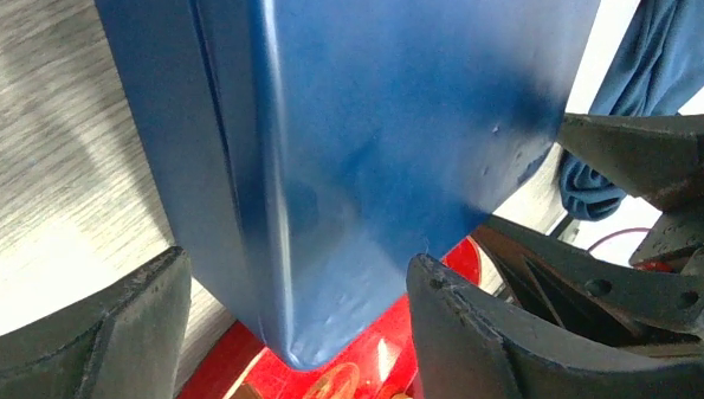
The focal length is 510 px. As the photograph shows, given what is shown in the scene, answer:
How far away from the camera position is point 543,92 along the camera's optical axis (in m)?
0.224

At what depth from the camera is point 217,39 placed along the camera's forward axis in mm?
98

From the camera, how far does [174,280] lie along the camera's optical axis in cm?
12.4

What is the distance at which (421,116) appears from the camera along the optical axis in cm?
14.9

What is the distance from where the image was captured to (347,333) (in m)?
0.185

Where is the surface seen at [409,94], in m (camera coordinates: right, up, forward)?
(0.015, 0.028, 0.138)

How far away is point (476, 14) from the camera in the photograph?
5.68 inches

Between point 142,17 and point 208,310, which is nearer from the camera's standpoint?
point 142,17

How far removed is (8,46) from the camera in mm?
122

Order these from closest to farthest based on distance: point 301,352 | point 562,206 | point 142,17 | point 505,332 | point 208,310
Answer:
point 505,332 → point 142,17 → point 301,352 → point 208,310 → point 562,206

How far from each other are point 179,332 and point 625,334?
17.1 centimetres

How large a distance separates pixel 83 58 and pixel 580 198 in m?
0.504

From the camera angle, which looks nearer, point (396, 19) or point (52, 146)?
point (396, 19)

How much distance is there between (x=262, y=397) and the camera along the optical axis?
0.936 feet

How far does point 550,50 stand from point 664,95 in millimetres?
376

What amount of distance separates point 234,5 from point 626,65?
46.3cm

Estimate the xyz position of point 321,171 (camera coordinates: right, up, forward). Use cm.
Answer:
(-0.8, 0.7, 12.4)

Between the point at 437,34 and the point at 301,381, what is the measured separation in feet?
0.791

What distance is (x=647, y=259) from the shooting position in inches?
10.16

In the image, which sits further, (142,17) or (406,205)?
(406,205)

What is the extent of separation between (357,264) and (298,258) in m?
0.034

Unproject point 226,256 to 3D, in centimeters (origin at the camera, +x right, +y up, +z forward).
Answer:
(-3.8, -1.7, 15.3)

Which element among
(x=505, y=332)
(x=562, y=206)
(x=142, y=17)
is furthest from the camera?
(x=562, y=206)
